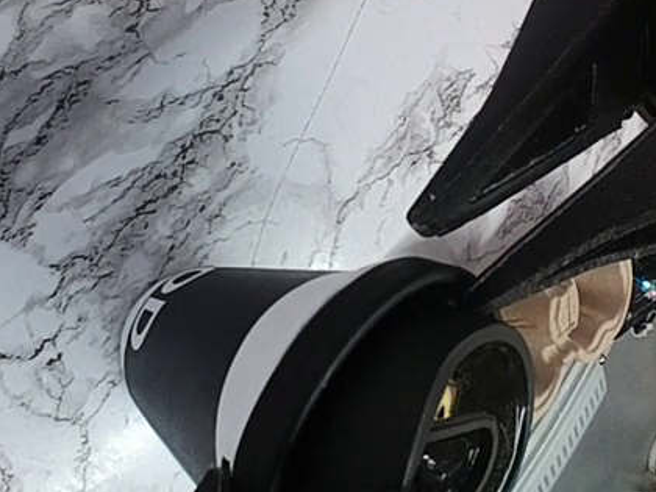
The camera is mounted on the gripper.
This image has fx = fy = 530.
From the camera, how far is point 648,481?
Estimated at 0.586 m.
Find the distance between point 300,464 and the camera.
The camera is 0.085 m from point 300,464.
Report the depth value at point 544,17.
I'd say 0.098 m.
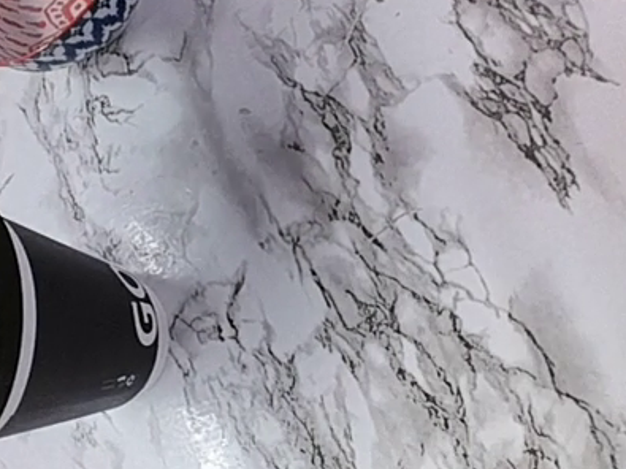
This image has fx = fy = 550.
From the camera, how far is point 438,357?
Estimated at 0.199 m.
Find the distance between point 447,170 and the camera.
The camera is 0.211 m from point 447,170.
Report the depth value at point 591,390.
I'd say 0.179 m.
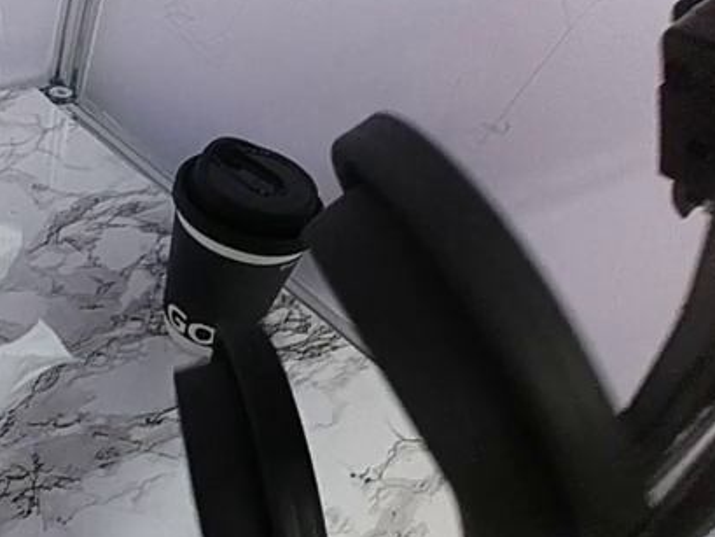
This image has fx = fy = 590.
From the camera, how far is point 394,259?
Estimated at 0.070 m.
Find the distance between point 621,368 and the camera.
The camera is 0.418 m from point 621,368.
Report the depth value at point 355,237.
I'd say 0.074 m.
